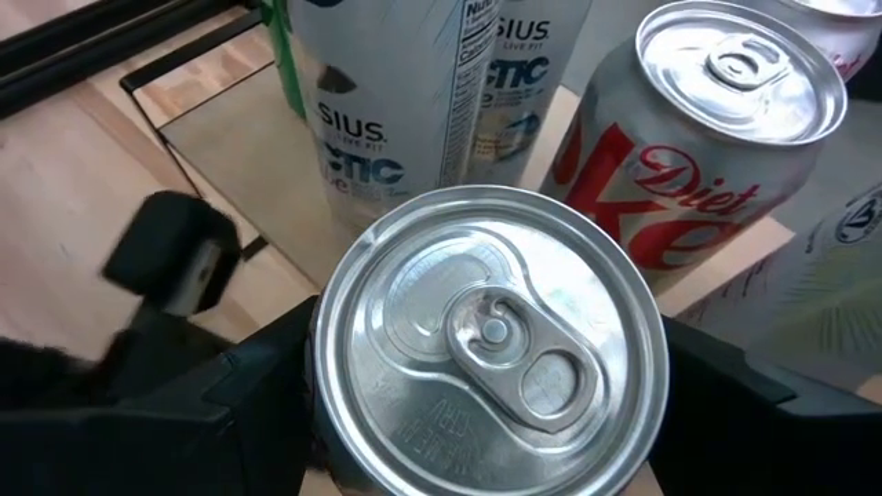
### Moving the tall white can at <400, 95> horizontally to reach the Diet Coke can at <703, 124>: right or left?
right

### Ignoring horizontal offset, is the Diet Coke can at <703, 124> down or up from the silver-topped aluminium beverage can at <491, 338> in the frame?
up

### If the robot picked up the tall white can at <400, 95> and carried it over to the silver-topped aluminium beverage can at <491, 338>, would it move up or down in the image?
down

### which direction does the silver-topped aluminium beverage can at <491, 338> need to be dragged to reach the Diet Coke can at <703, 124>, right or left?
right

